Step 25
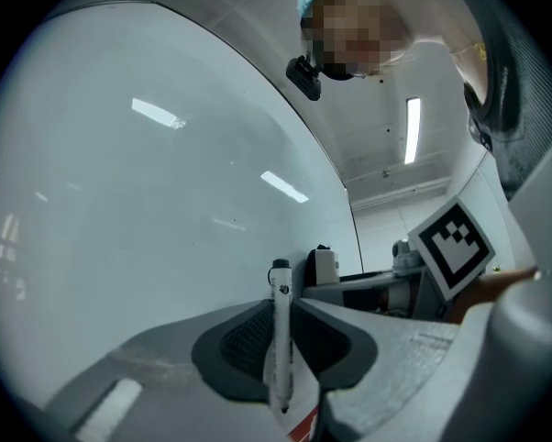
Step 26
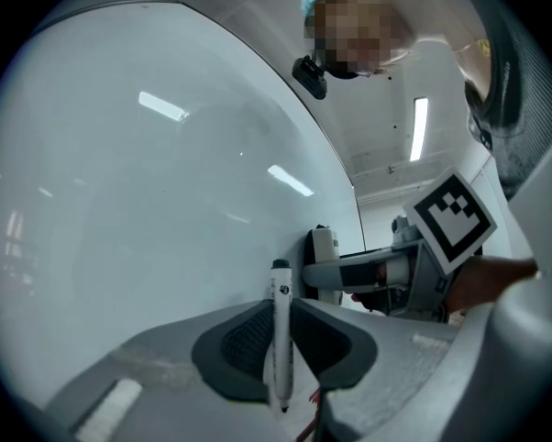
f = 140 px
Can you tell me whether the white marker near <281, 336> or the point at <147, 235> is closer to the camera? the point at <147, 235>
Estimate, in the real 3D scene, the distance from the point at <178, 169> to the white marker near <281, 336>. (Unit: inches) ~5.9 in
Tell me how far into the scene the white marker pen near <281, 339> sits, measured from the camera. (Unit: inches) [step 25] ~3.6 in
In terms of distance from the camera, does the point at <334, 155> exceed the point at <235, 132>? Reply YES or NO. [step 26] YES
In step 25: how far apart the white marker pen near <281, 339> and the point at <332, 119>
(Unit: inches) ~116.9 in
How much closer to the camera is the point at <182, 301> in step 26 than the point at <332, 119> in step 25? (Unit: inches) 80.0 in
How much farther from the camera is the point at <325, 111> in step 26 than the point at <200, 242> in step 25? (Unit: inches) 77.9 in
